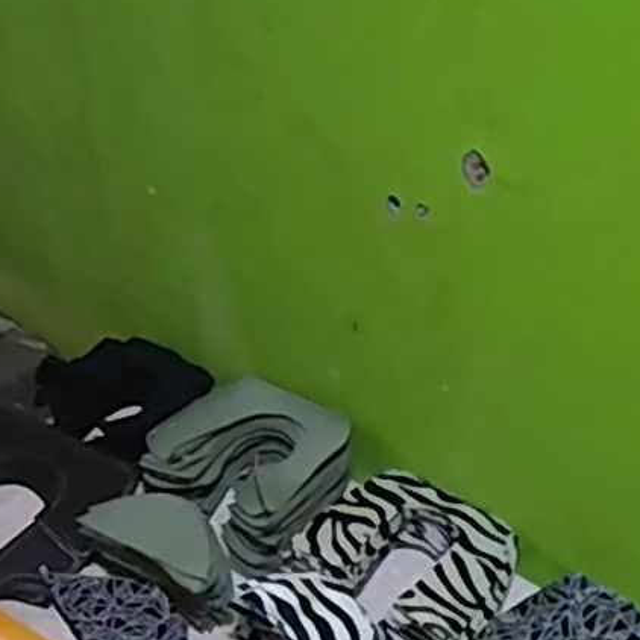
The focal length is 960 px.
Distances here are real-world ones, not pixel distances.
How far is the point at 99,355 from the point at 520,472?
0.431 meters

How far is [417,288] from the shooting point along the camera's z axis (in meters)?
0.719

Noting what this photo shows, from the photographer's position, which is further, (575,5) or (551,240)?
(551,240)

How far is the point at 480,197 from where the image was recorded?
0.638m

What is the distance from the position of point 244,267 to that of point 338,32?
22.7cm

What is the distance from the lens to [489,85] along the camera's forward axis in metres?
0.601

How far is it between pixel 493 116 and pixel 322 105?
0.146 m

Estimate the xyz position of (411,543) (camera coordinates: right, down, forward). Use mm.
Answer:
(77, 188, 793)

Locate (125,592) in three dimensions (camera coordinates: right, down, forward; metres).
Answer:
(-0.154, 0.215, 0.743)

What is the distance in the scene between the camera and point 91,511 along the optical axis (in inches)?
29.32

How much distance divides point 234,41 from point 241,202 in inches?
5.05

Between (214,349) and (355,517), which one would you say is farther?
(214,349)

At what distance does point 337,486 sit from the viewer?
2.669ft

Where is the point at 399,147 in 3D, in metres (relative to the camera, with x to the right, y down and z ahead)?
(0.054, -0.114, 0.664)

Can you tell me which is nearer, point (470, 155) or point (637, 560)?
point (470, 155)

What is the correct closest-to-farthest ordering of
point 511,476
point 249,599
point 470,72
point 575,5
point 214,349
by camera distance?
1. point 575,5
2. point 470,72
3. point 249,599
4. point 511,476
5. point 214,349

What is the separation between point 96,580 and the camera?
75.7cm

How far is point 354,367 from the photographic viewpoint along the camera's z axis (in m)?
0.806

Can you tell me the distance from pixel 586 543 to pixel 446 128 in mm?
338

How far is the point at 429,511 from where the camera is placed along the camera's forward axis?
78.5cm

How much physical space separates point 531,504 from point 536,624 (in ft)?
0.310

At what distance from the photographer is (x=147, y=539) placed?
716 mm

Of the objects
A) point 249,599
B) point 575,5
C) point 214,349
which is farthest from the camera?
point 214,349
